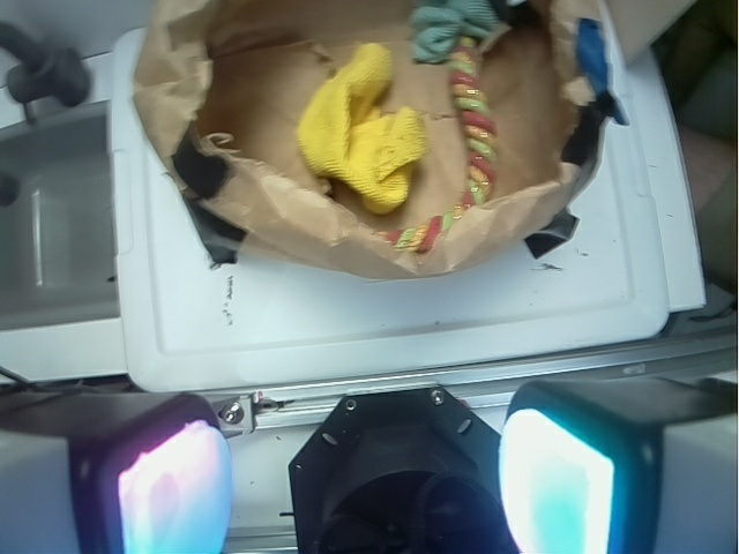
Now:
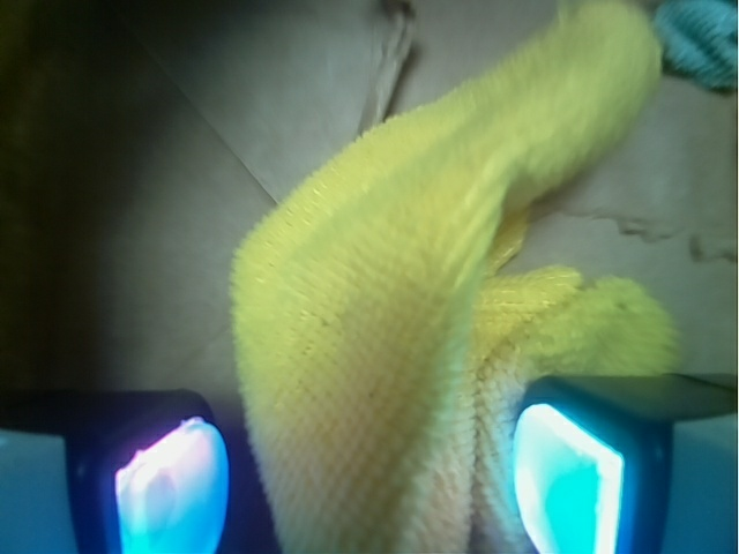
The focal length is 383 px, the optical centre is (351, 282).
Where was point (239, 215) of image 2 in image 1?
[283, 131]
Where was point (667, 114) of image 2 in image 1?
[418, 76]
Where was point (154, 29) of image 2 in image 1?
[240, 75]
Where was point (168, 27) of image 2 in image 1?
[245, 74]
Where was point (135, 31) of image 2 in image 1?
[233, 77]
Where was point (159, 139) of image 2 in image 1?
[250, 112]
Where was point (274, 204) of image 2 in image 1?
[294, 126]
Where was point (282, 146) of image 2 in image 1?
[294, 108]
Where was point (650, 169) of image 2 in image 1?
[413, 95]
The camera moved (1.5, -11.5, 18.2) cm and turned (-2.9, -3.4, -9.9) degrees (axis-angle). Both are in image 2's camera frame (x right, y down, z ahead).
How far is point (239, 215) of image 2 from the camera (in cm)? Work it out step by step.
Match in image 1: (283, 131)
Lens distortion: small
Corrected for the turn = (283, 131) rotated by (2.9, 3.4, 9.9) degrees = (334, 102)
Disparity in y = 102 - 215 = -113 px
Pixels from centre = 102 - 282 = -180 px
Depth = (focal length × move down - pixels from centre × move ahead) / disparity = (383 × (-11.5) - (-180) × 18.2) / (-113) = (-4404.5 - (-3276)) / (-113) = -1128.5 / (-113) = 10.0 cm
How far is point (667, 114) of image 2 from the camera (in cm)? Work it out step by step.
Match in image 1: (418, 76)
Lens distortion: too large to triangulate
Depth ≈ 8.7 cm
